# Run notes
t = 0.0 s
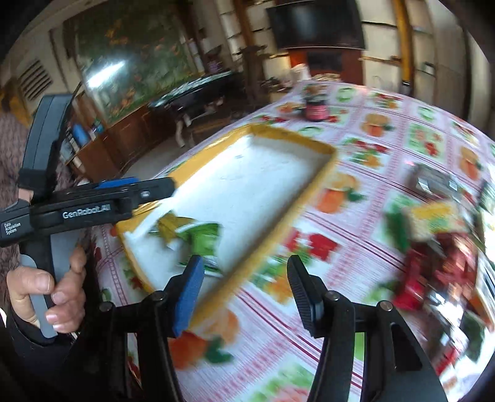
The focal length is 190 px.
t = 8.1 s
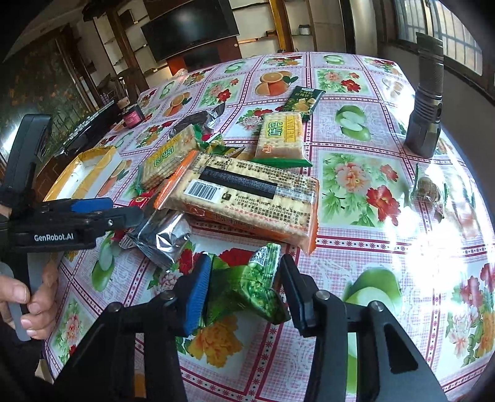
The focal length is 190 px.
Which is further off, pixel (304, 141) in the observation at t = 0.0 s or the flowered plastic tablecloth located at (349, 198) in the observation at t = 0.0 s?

Pixel (304, 141) in the observation at t = 0.0 s

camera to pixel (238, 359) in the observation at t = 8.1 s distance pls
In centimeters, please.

9.3cm

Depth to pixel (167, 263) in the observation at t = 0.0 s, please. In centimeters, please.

21.7cm

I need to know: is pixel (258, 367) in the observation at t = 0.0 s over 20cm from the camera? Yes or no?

No

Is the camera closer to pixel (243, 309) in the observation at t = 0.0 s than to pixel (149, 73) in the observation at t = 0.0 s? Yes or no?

Yes

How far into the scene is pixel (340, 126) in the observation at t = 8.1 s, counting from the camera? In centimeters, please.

21.1cm

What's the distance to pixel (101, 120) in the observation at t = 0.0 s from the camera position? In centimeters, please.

191.5cm

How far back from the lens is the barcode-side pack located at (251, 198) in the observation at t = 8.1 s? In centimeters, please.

13.4cm

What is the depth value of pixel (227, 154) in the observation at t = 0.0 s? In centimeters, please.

33.3cm

